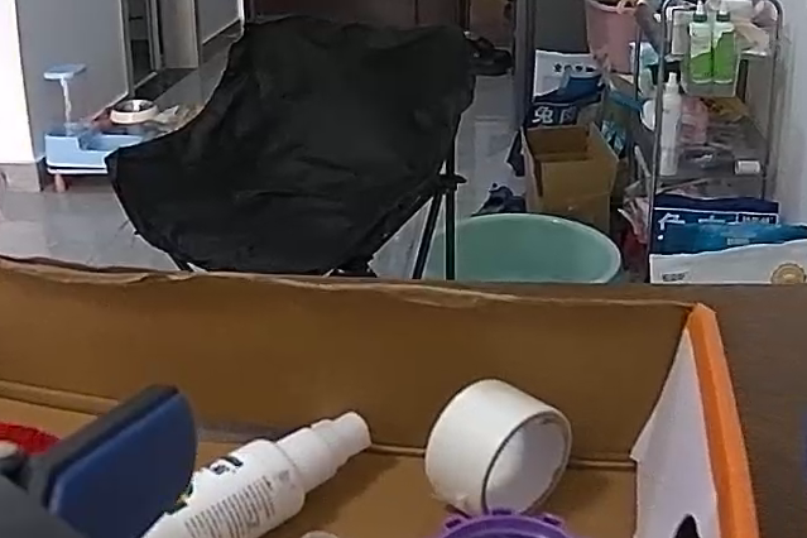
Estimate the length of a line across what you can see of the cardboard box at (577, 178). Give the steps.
Actual span: about 20.9 cm
Edges: (528, 180), (616, 177)
Span in the image = sqrt((616 - 528)^2 + (180 - 177)^2) = 88 px
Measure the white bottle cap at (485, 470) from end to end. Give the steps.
Actual span: about 4.3 cm
Edges: (463, 512), (527, 394)
Span in the image = sqrt((527 - 463)^2 + (512 - 394)^2) = 134 px
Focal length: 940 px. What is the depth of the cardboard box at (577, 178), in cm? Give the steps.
Depth = focal length * actual span / span in the image = 940 * 20.9 / 88 = 223.2 cm
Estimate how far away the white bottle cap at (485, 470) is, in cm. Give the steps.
Depth = focal length * actual span / span in the image = 940 * 4.3 / 134 = 30.2 cm
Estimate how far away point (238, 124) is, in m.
1.644
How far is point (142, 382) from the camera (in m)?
0.345
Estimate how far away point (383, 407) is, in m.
0.334
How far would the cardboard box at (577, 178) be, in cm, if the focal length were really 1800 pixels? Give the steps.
Depth = focal length * actual span / span in the image = 1800 * 20.9 / 88 = 427.5 cm
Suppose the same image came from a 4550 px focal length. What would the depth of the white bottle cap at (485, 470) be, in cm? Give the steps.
Depth = focal length * actual span / span in the image = 4550 * 4.3 / 134 = 146.0 cm
